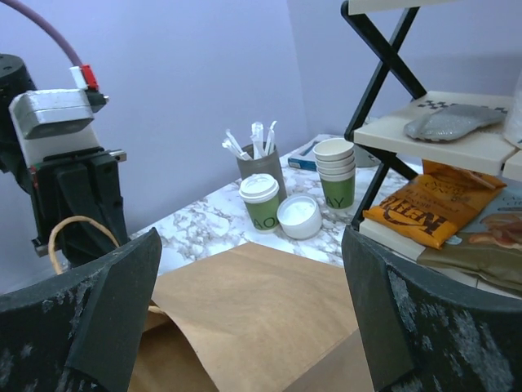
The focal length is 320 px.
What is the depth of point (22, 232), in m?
0.75
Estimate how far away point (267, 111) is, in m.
1.05
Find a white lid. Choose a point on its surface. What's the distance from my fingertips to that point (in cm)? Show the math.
Where the fingertips would meet: pixel (250, 240), depth ≈ 14.9 cm
White lid: pixel (258, 188), depth ≈ 69.6 cm
Forward = object depth - fingertip depth = 69.6 - 14.9 = 54.7 cm
Right of the fingertips ≈ -0.5 cm
Down from the fingertips ≈ -4.0 cm
Straight-line distance = sqrt(forward^2 + right^2 + down^2) = sqrt(54.7^2 + (-0.5)^2 + (-4.0)^2) = 54.8 cm
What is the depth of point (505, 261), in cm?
46.8
